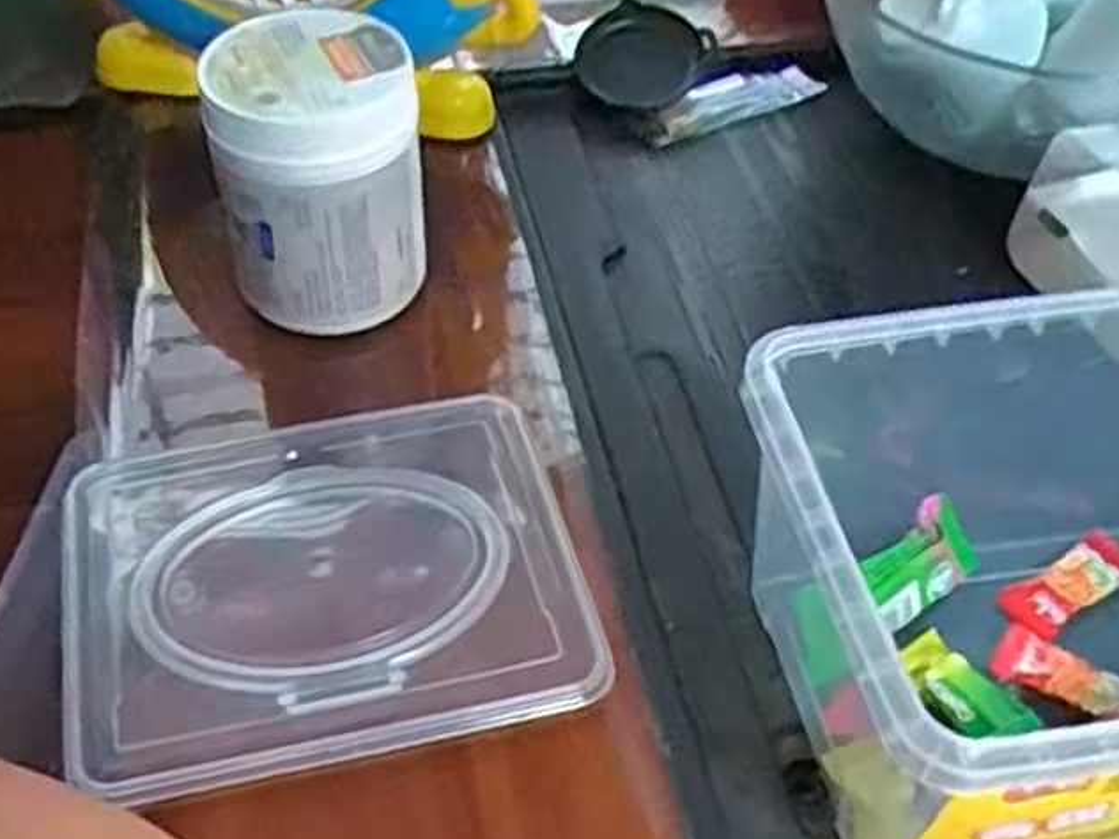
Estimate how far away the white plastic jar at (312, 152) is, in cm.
50.7
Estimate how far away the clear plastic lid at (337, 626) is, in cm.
44.8
